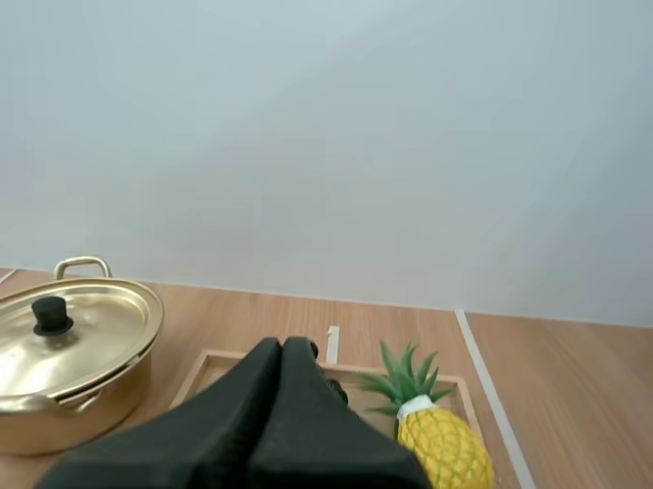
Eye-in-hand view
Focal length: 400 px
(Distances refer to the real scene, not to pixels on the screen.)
Euclidean the spot at (337, 358)–the spot at (81, 373):
24.2 centimetres
sensor-to-spot at (337, 358) distance:
43.5 centimetres
viewer distance to the spot at (579, 428):
36.6 centimetres
the spot at (81, 373) depth from viewpoint:
29.5 centimetres
lens-to-spot at (566, 408) distance:
38.7 centimetres
camera range to the spot at (322, 49):
40.0 centimetres
the spot at (341, 348) depth:
44.7 centimetres
range to the spot at (289, 327):
47.8 centimetres
